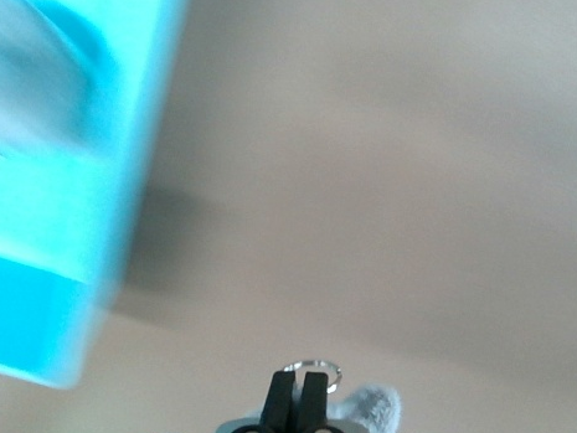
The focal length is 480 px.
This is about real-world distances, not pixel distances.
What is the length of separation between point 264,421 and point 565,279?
35.2cm

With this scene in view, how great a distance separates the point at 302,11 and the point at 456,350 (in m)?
0.31

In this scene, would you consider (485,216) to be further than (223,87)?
Yes

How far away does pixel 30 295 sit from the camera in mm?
377

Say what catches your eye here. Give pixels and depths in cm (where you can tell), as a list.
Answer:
- metal ring (309, 369)
- blue container (16, 304): 36.6 cm

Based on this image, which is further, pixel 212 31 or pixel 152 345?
pixel 152 345

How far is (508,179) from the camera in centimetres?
35.1

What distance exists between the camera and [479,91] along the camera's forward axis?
325 mm

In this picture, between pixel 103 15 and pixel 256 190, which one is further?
pixel 256 190

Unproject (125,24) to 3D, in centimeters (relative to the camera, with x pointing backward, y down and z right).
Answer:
(-31.9, -12.2, -10.3)

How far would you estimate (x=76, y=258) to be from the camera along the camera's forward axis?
1.301 feet

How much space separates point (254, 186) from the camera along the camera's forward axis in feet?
1.19

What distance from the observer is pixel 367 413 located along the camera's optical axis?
28.5 cm

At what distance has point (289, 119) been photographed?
13.43 inches

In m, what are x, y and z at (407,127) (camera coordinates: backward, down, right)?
(-0.339, -0.063, 0.085)

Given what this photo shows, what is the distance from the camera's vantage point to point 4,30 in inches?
10.62

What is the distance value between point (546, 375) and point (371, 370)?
169 millimetres
